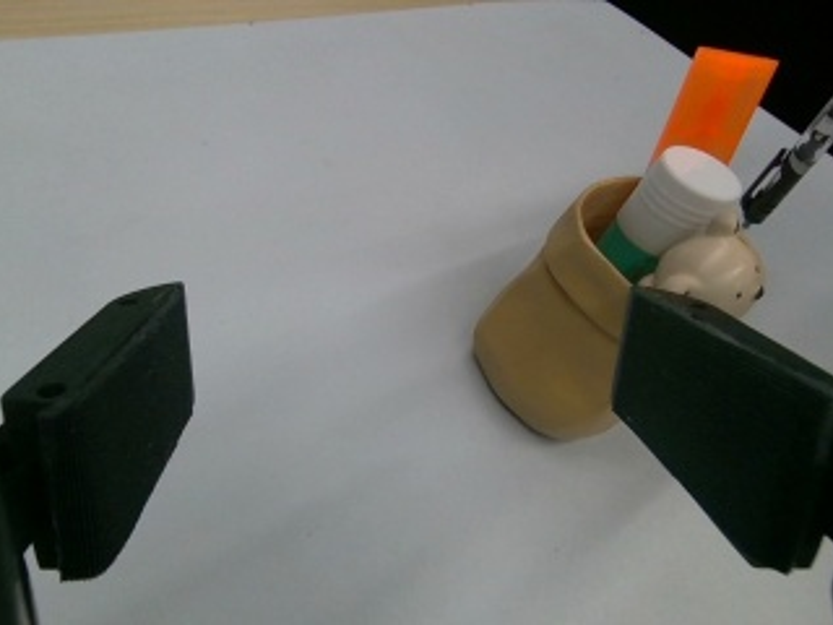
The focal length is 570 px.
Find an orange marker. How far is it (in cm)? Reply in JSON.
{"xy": [730, 76], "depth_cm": 18.6}
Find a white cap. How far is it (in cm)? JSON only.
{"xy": [691, 188], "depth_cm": 16.5}
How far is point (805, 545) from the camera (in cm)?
7.1
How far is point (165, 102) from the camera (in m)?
0.302
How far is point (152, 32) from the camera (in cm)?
34.0
